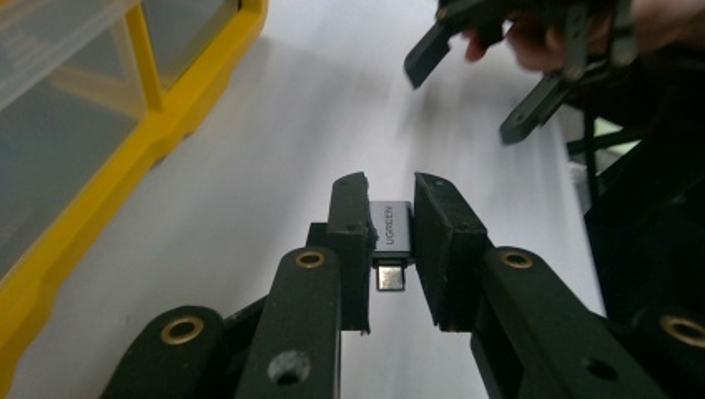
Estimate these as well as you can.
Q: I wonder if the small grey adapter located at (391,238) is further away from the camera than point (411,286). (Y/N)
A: N
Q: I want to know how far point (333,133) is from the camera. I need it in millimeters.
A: Depth: 248 millimeters.
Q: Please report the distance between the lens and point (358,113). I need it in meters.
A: Roughly 0.264 meters.
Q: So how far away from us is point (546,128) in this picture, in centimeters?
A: Roughly 30.7 centimeters from the viewpoint.
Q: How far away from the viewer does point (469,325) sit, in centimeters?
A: Its depth is about 8.3 centimeters.
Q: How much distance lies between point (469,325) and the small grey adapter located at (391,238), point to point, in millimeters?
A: Around 28 millimeters, point to point.
